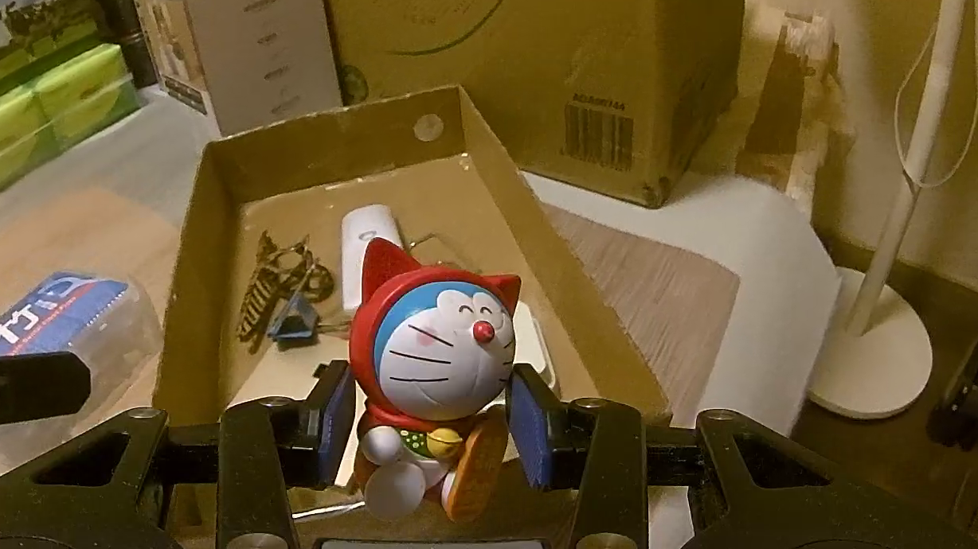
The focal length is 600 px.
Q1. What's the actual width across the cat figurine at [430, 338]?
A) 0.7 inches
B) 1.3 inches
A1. B)

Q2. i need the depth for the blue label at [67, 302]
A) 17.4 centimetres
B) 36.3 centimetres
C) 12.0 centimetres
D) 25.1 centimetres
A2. A)

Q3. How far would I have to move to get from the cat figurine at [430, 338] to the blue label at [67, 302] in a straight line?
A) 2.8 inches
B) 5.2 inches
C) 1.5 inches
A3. B)

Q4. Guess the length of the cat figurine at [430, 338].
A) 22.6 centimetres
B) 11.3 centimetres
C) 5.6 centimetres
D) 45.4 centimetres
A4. C)

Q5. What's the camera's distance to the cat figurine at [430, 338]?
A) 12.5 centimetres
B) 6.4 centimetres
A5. A)

